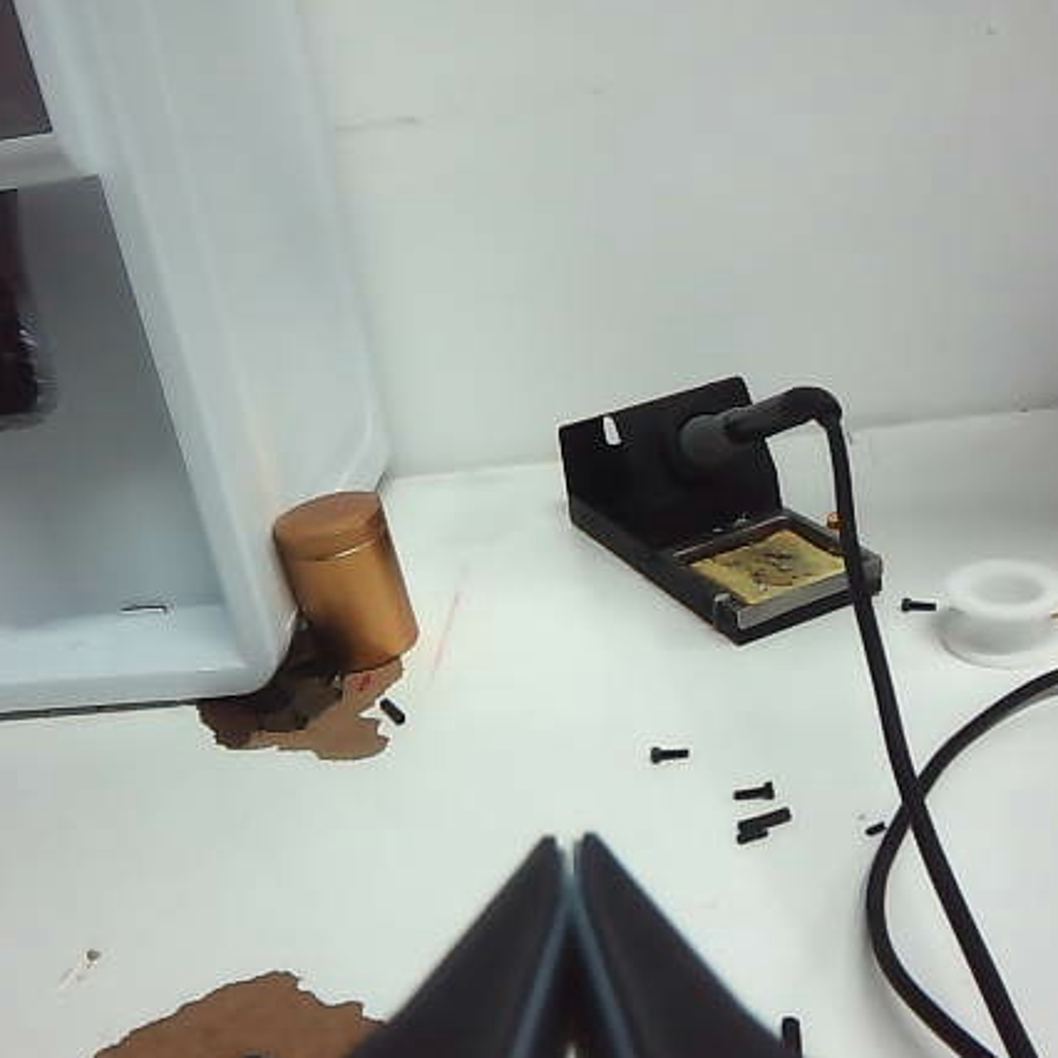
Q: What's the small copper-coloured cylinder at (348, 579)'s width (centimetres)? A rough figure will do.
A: 5 centimetres
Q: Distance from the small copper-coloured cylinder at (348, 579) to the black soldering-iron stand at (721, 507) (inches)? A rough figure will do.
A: 7 inches
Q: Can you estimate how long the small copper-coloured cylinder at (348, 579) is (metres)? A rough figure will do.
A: 0.08 metres
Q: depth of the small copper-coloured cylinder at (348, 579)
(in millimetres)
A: 471 millimetres
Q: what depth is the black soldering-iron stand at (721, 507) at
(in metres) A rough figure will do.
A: 0.53 metres
